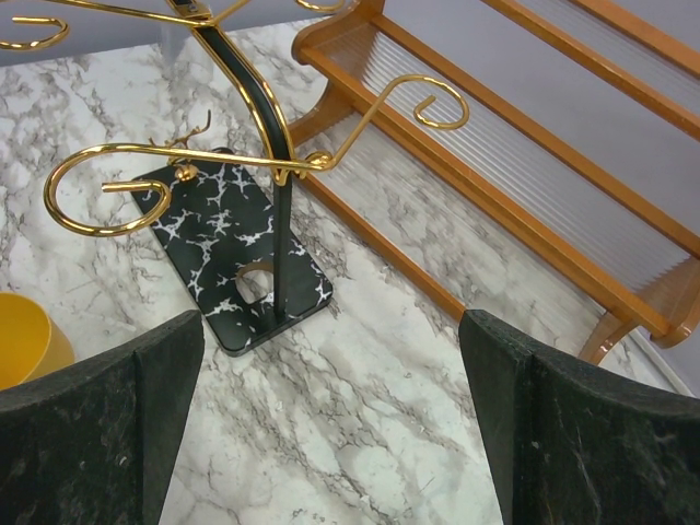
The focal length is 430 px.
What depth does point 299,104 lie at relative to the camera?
26.57 inches

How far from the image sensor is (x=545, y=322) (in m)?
0.55

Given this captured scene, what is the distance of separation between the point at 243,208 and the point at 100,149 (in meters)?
0.33

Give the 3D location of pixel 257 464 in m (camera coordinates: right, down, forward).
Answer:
(-0.091, 0.192, 0.412)

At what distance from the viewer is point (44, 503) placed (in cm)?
7.1

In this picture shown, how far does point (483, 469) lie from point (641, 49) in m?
0.42

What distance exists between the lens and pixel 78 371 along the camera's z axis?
0.303 feet

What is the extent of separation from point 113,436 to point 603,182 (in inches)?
20.19

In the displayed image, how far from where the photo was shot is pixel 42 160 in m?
0.54

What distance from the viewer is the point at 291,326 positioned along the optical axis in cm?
48.7

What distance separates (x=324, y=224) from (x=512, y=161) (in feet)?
0.82

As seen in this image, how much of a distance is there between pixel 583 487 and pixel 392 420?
1.316 ft

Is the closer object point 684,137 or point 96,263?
point 684,137

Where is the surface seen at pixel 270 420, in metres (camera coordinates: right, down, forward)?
(-0.082, 0.158, 0.434)

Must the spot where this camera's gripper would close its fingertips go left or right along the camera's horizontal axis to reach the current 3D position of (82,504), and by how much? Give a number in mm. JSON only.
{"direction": "left", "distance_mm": 44}

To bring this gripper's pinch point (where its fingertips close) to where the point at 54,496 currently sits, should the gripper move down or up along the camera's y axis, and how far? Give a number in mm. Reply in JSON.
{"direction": "down", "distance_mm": 21}

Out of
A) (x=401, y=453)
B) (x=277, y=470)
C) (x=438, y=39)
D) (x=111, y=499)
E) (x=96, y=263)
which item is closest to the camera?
(x=111, y=499)

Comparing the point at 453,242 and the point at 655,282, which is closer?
the point at 655,282

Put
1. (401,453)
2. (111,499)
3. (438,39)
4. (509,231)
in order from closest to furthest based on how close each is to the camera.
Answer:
(111,499) < (401,453) < (438,39) < (509,231)

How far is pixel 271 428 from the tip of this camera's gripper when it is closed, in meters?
0.33

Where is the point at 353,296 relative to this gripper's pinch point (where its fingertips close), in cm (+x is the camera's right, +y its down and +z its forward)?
(0.9, 2.1, 37.2)

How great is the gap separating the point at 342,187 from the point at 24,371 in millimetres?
411

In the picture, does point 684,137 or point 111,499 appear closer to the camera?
point 111,499

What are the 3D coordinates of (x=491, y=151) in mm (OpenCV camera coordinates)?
(172, -140, 530)

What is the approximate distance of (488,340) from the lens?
121 mm

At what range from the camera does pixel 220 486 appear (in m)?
0.40

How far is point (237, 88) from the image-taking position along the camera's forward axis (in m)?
0.26
